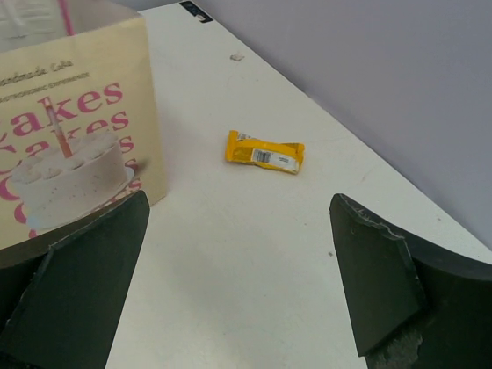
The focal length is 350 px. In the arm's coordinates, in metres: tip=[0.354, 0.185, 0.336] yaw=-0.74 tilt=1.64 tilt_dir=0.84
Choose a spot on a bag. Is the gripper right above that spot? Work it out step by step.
Bag: at (66, 140)
Spot straight below the gripper: below the picture
Gap right in the picture ≈ -0.150 m
Gap up in the picture ≈ 0.141 m
Picture right, in the arm's axes = (cos(yaw), sin(yaw)) = (cos(-0.74), sin(-0.74)) = (0.738, -0.674)
Picture up, in the arm's axes = (-sin(yaw), cos(yaw)) = (0.674, 0.738)
Move = gap right × picture right + gap up × picture up = -0.150 × (0.738, -0.674) + 0.141 × (0.674, 0.738) = (-0.016, 0.205) m
Goal = tip + move = (0.354, 0.185) + (-0.016, 0.205) = (0.338, 0.390) m
Length of the move = √((-0.016)² + 0.205²) = 0.206 m
Lined up (within 0.02 m)? 0.206 ≥ 0.02, so no
